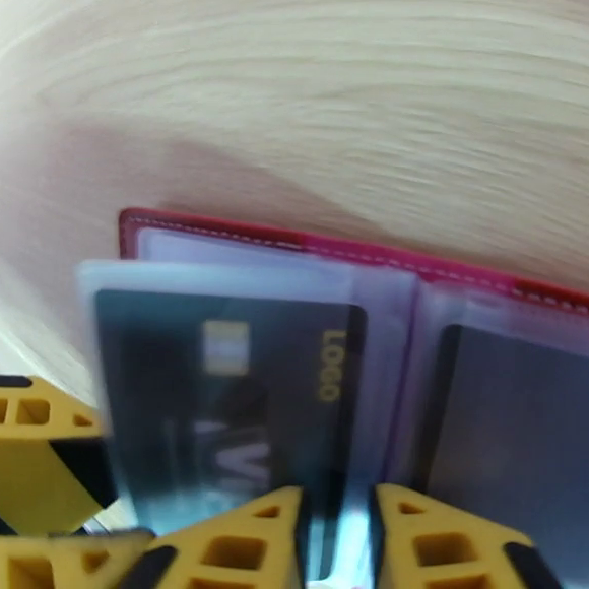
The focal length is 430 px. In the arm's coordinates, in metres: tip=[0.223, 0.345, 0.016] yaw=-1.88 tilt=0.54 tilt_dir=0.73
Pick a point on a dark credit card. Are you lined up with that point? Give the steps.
Dark credit card: at (228, 398)
Where the gripper would land: (345, 502)
Offset right in the picture ≈ -0.019 m
Offset up in the picture ≈ 0.030 m
Picture right, in the arm's axes = (cos(yaw), sin(yaw)) = (cos(-1.88), sin(-1.88)) = (-0.304, -0.953)
Picture up, in the arm's axes = (-sin(yaw), cos(yaw)) = (0.953, -0.304)
Move = offset right × picture right + offset up × picture up = -0.019 × (-0.304, -0.953) + 0.030 × (0.953, -0.304) = (0.034, 0.009) m
Target = tip + move = (0.223, 0.345) + (0.034, 0.009) = (0.257, 0.354) m
Distance to move = √(0.034² + 0.009²) = 0.035 m
Lined up (within 0.02 m)? 0.035 ≥ 0.02, so no
